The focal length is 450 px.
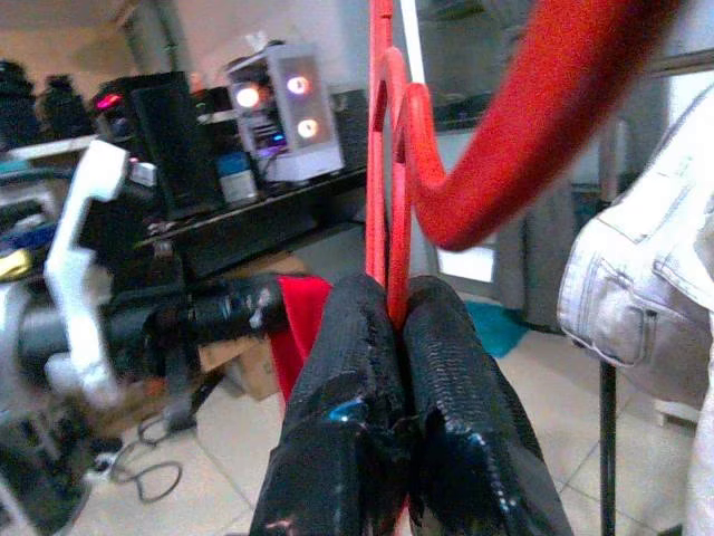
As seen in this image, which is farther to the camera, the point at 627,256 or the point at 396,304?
the point at 627,256

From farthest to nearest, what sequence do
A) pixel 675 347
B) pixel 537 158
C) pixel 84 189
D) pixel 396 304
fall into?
pixel 675 347
pixel 84 189
pixel 396 304
pixel 537 158

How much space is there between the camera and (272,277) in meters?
0.246

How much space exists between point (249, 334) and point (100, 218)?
8.9 centimetres

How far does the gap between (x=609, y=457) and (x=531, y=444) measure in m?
0.827

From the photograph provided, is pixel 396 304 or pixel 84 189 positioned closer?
pixel 396 304

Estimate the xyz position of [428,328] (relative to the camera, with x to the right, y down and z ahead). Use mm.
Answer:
(12, 11, 71)

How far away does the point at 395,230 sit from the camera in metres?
0.078

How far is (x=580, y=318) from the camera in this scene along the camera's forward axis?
48.5 centimetres

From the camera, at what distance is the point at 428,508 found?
0.200 feet

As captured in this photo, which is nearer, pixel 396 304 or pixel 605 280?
pixel 396 304

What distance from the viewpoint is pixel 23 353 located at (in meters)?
0.200

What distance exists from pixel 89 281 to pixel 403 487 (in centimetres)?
19.0

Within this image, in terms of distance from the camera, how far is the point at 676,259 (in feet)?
1.154

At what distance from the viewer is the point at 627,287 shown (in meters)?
0.408

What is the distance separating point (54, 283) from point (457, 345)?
7.72 inches

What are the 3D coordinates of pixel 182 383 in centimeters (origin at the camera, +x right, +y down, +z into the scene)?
(-8.3, 5.8, 21.4)

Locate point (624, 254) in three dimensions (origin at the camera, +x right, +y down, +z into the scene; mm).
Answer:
(252, -7, 419)

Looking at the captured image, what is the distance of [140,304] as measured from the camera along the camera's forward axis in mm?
211

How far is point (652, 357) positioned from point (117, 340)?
1.473 feet

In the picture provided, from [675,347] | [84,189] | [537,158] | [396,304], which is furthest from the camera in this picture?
[675,347]

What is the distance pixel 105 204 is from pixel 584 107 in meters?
0.201

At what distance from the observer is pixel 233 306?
0.228 metres
